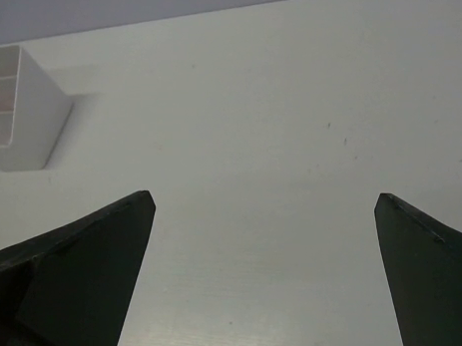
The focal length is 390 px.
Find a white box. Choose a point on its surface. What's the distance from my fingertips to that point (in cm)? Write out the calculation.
Where the fingertips would meet: pixel (261, 203), depth: about 14.9 cm
White box: pixel (7, 130), depth: about 61.4 cm
Forward = object depth - fingertip depth = 61.4 - 14.9 = 46.5 cm
Right of the fingertips: about -42.2 cm
Down from the fingertips: about -5.5 cm
Distance = sqrt(forward^2 + right^2 + down^2) = sqrt(46.5^2 + (-42.2)^2 + (-5.5)^2) = 63.0 cm
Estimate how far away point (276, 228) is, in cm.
48.2
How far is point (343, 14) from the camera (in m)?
0.667
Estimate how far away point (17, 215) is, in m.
0.584
